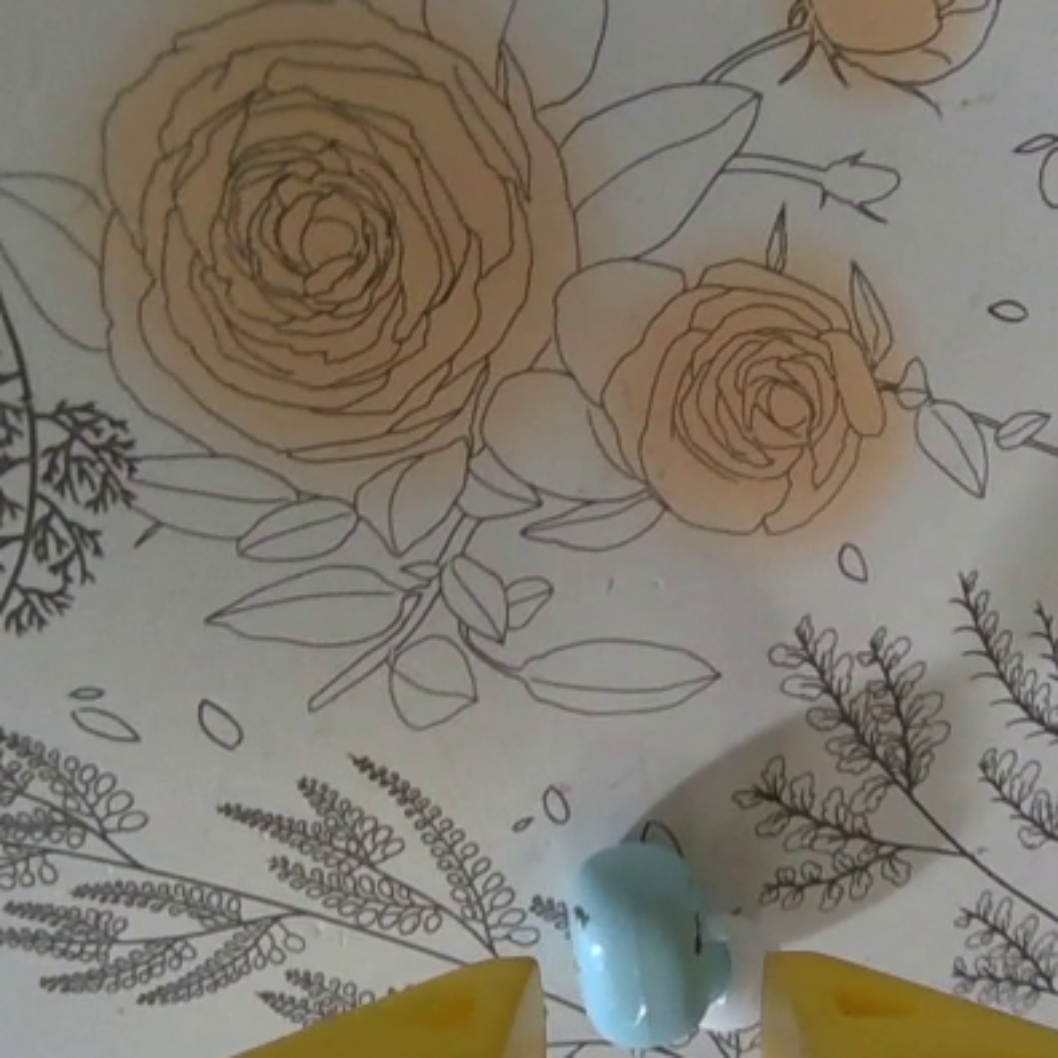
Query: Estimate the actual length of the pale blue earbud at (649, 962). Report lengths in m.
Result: 0.02
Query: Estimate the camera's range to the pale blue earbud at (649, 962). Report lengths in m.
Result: 0.10
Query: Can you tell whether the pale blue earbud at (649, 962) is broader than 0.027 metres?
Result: No.
